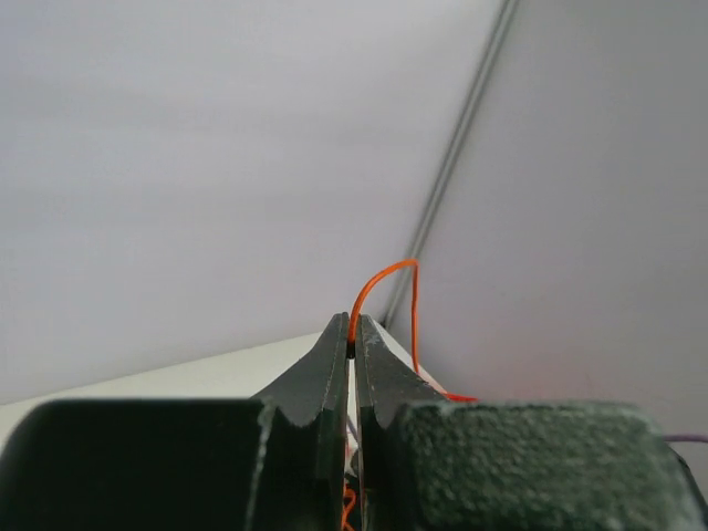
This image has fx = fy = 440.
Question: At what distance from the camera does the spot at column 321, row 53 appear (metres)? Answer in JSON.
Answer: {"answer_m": 0.742}

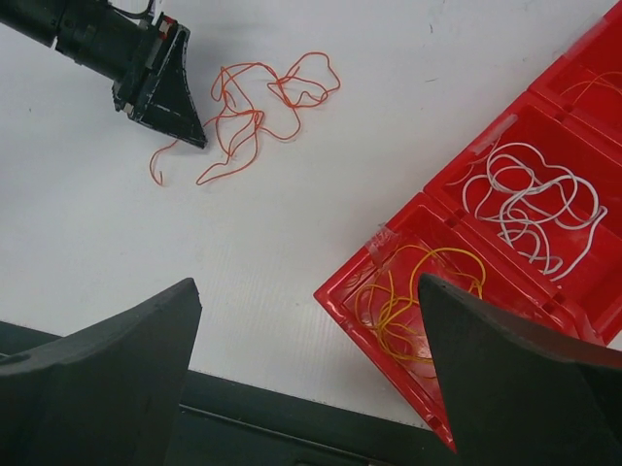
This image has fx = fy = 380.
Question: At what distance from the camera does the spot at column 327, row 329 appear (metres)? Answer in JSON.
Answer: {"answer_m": 0.361}

